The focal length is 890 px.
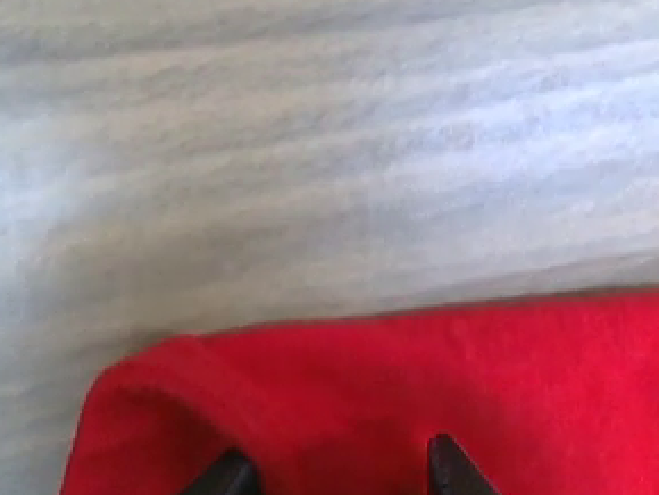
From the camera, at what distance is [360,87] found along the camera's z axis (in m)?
0.15

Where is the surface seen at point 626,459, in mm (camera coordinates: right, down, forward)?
(52, 37, 149)

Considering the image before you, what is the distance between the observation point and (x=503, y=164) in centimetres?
15.4

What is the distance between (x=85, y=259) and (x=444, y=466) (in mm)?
65

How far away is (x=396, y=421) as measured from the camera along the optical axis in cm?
14.7

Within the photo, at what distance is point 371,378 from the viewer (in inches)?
5.74

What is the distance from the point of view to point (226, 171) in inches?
5.74

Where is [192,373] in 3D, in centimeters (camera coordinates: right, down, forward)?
(-2.1, 2.0, 13.9)

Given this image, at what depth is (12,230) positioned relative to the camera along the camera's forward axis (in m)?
0.14

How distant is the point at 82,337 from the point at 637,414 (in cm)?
9.4

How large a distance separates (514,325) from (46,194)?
0.257 feet

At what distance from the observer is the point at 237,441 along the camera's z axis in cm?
13.6

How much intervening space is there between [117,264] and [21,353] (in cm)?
2.1

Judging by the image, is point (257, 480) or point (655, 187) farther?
point (655, 187)

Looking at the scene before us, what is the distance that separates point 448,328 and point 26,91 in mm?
76

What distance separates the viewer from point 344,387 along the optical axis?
0.14m

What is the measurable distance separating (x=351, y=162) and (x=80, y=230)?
4.5 cm

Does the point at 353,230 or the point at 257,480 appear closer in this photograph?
the point at 257,480

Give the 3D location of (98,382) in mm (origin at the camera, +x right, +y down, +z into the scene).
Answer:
(-36, 21, 140)

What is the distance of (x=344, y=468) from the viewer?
14.3 centimetres
